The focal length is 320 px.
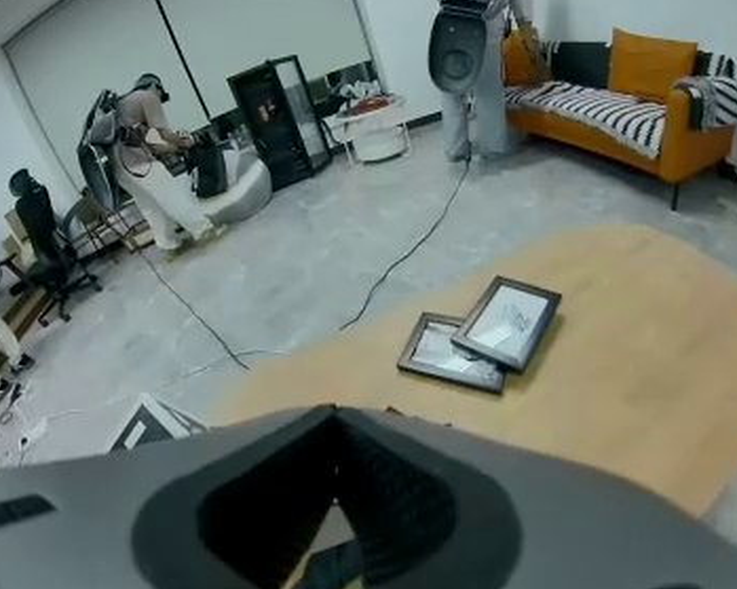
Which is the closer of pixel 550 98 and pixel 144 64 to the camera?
pixel 550 98

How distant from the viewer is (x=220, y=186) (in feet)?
7.152

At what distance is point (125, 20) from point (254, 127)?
1624 millimetres

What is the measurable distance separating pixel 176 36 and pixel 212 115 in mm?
786

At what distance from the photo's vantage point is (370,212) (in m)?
1.794

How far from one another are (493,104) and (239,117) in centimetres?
221.6

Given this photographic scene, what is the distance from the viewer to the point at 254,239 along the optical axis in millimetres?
1939

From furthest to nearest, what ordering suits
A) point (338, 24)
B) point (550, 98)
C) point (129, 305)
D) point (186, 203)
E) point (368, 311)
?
point (338, 24)
point (186, 203)
point (129, 305)
point (550, 98)
point (368, 311)

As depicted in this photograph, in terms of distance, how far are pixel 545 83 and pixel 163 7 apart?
311.1 cm

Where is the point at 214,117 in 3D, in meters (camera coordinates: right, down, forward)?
(-1.421, -1.622, 2.475)

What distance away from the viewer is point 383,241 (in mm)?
1533

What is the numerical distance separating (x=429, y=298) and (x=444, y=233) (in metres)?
0.980

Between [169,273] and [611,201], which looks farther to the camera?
[169,273]

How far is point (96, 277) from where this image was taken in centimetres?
223.3

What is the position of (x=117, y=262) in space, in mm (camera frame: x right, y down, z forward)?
(-2270, -239, 2404)

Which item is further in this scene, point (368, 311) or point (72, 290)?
point (72, 290)

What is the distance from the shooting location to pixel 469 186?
67.10 inches

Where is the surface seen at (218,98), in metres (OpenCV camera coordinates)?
(-1.357, -1.768, 2.387)

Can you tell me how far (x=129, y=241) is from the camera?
2.391m

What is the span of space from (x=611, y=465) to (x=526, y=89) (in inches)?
86.00

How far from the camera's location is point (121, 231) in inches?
97.62

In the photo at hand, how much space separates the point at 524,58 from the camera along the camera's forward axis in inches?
71.32

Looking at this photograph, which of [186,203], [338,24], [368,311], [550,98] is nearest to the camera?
[368,311]
